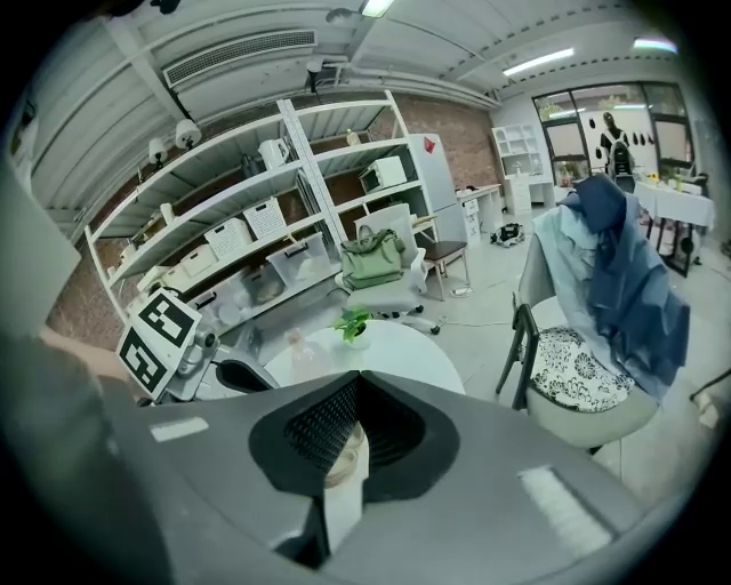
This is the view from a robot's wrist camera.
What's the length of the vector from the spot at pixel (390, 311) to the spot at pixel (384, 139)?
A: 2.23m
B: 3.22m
A
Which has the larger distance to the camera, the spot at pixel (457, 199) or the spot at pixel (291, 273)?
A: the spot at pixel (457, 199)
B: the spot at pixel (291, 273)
A
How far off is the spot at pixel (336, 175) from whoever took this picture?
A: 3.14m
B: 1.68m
B
